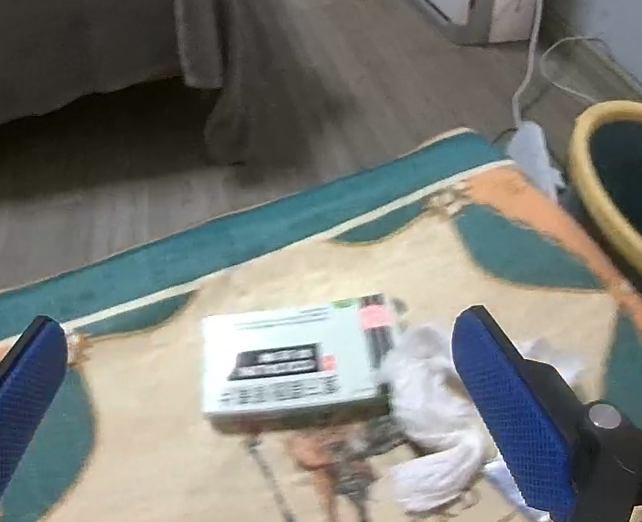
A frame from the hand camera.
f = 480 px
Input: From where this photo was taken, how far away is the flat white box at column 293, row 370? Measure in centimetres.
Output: 29.4 cm
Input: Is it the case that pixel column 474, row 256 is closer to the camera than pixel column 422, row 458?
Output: no
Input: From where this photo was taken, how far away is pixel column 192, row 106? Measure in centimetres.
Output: 86.2 cm
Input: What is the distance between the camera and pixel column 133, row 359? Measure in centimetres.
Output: 31.0 cm
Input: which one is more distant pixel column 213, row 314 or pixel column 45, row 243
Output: pixel column 45, row 243
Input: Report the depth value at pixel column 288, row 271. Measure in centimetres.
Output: 35.3 cm
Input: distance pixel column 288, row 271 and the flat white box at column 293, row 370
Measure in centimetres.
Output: 8.5 cm
